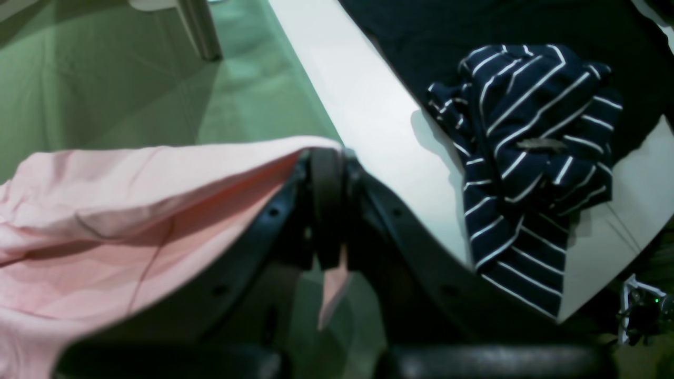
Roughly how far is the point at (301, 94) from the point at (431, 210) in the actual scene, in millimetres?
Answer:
208 mm
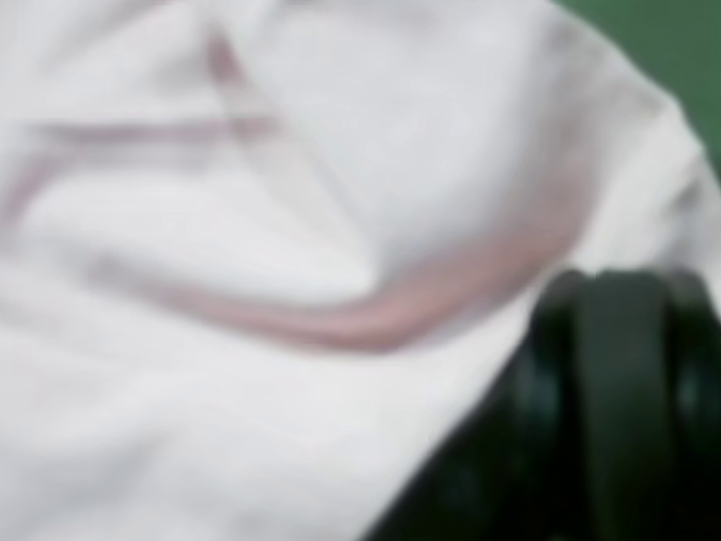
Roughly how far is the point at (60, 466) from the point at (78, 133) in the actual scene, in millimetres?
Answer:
57 mm
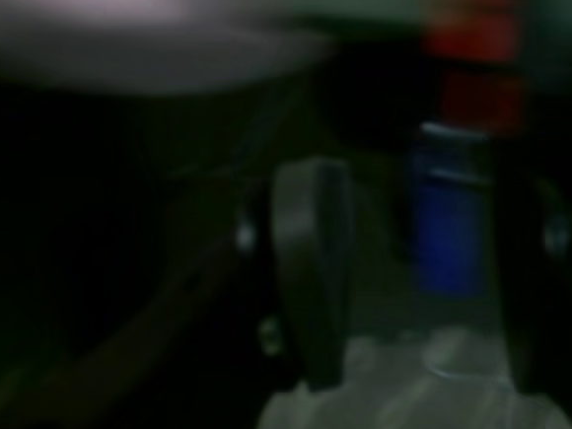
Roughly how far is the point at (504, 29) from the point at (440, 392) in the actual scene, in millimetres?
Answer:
942 mm
